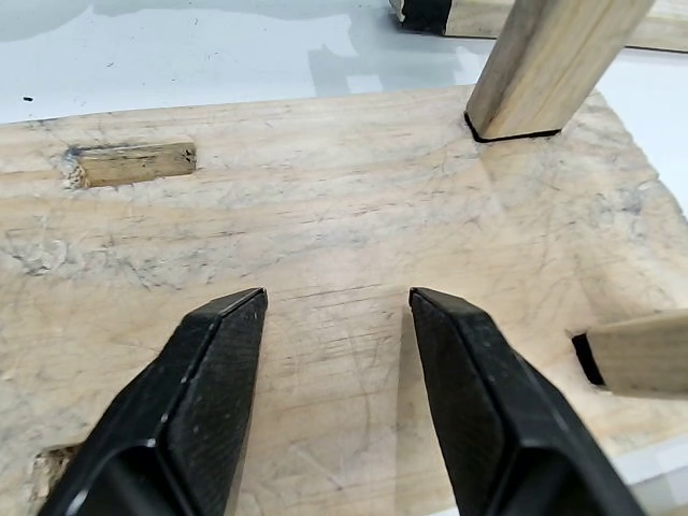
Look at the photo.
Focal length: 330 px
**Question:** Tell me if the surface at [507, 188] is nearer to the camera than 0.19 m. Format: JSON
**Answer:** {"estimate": true}

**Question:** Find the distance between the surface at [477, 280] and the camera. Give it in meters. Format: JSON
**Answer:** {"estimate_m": 0.115}

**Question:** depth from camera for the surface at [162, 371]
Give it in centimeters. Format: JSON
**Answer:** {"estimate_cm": 6.1}

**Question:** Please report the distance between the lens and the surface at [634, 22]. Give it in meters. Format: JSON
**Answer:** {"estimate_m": 0.104}

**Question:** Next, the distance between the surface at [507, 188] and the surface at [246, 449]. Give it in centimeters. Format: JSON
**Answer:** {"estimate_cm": 13.1}

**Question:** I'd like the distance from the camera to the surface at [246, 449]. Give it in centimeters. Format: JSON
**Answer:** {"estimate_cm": 9.0}

